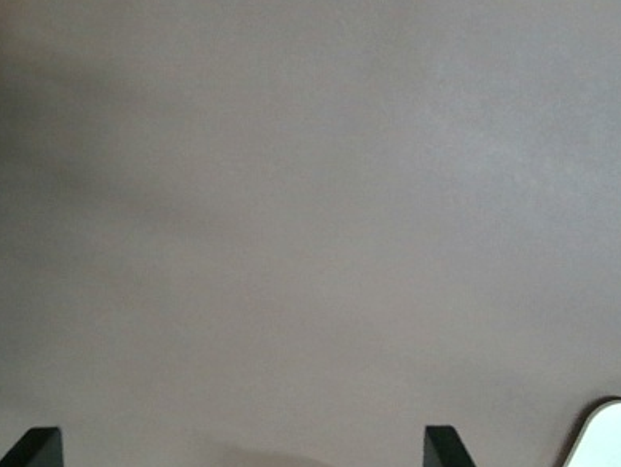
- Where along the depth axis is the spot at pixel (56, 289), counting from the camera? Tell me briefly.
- Roughly 53.3cm.
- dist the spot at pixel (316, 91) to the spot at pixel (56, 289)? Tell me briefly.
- Approximately 27.8cm.
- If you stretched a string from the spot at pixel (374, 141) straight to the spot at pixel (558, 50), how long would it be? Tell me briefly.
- Roughly 16.0cm in a straight line.
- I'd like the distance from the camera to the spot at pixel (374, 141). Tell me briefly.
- Its depth is about 49.9cm.
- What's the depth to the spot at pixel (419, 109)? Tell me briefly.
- Somewhere near 49.3cm.
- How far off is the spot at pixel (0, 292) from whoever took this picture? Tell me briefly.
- About 53.6cm from the camera.
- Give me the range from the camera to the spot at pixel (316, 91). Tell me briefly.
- Around 49.3cm.
